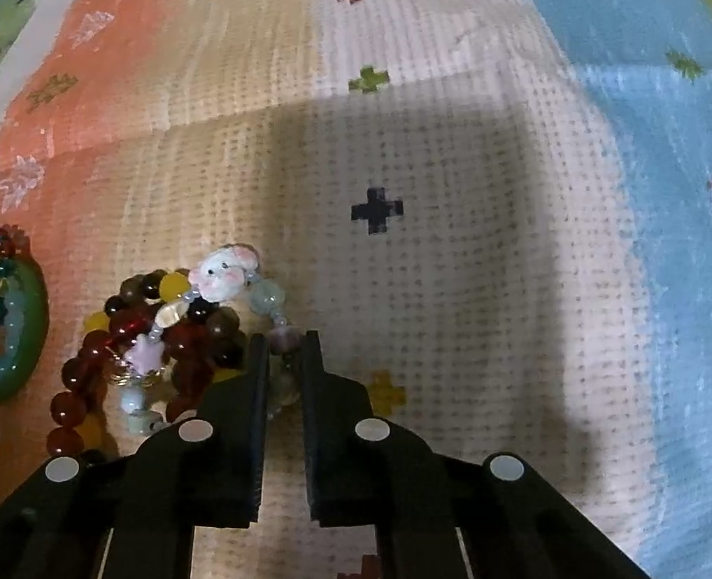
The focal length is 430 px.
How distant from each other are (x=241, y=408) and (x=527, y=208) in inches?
3.82

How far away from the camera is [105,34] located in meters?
0.205

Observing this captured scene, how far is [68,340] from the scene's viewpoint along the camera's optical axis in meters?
0.143

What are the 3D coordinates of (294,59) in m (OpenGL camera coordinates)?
(-0.024, 0.096, -0.162)

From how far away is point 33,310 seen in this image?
147mm

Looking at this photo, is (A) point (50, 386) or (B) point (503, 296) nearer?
(B) point (503, 296)

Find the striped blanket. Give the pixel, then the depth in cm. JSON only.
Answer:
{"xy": [431, 103], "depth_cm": 14.1}

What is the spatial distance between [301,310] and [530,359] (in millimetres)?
69

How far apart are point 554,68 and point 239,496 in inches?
6.55

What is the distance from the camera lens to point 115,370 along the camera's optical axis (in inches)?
5.09

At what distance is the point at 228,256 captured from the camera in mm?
132

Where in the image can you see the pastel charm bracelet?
(221, 278)

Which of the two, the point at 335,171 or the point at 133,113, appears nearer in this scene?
the point at 335,171

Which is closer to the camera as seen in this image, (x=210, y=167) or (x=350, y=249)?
(x=350, y=249)

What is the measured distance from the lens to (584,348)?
0.109 metres

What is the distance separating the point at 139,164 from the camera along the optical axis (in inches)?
6.36

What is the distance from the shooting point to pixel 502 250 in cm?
12.1

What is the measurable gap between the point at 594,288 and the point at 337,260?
3.13 inches

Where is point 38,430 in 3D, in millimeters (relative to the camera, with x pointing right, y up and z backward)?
(-125, -62, -133)
